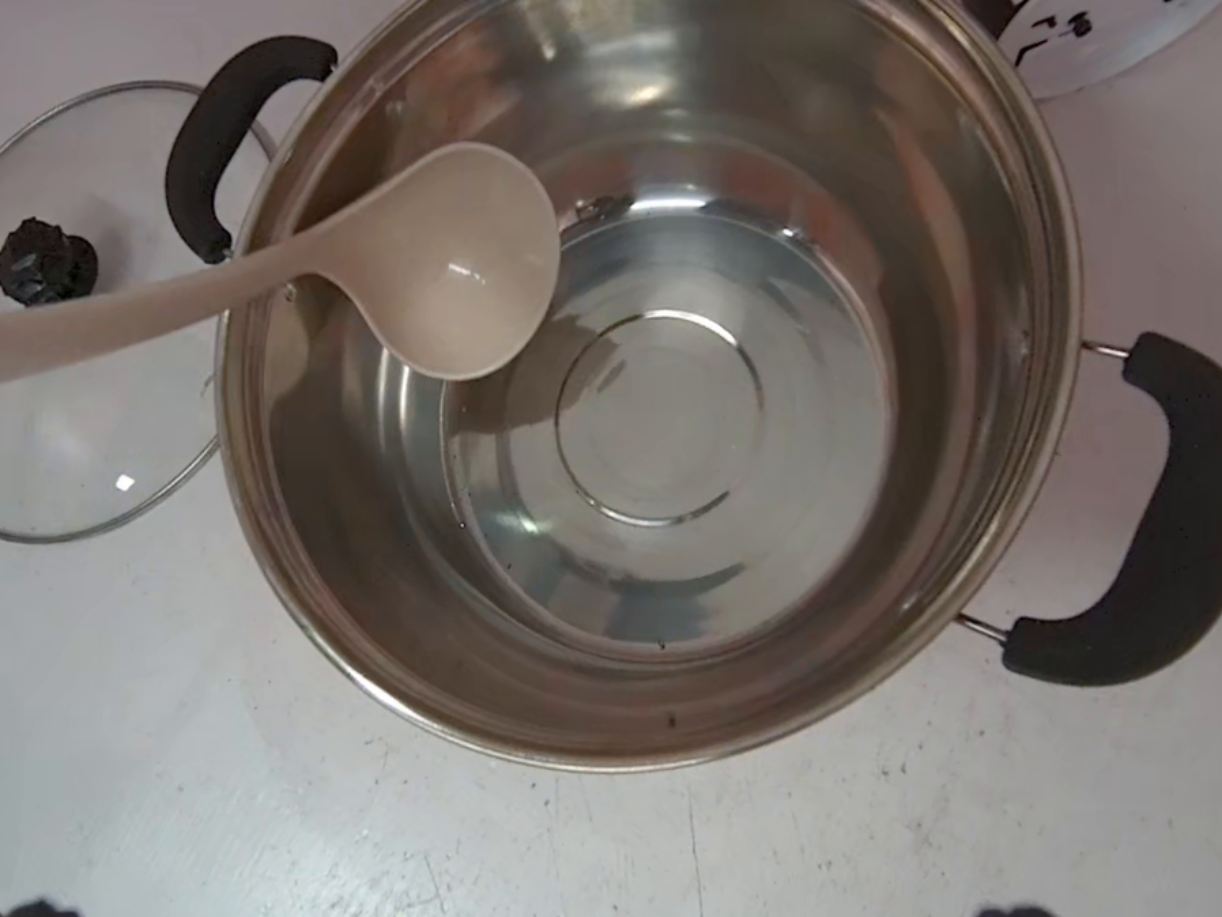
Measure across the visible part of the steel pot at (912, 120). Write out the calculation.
Physical span ≈ 25.9 cm
Edges: (218, 429), (1079, 254)
Span in the image = √((1079 − 218)² + (429 − 254)²) = 879 px
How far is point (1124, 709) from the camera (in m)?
0.311
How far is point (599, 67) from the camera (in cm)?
35.7
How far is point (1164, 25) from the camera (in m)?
0.347
